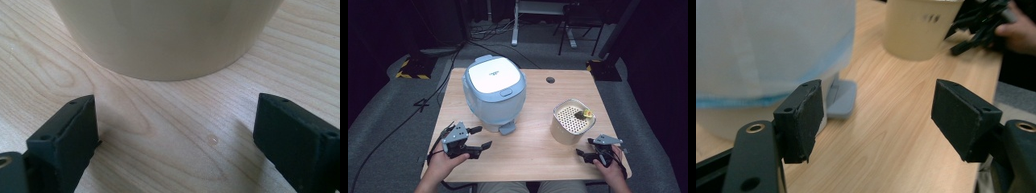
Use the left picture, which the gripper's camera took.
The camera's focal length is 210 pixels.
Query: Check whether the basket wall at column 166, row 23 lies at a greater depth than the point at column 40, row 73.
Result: No.
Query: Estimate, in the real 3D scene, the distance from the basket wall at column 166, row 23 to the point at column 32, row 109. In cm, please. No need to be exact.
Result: Roughly 8 centimetres.
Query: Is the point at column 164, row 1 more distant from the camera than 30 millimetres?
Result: Yes.
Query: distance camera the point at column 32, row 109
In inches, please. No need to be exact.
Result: It's 4 inches away.
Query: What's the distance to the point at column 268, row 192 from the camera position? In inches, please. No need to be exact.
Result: Roughly 4 inches from the viewpoint.
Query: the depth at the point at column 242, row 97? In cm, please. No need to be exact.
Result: About 11 centimetres from the camera.
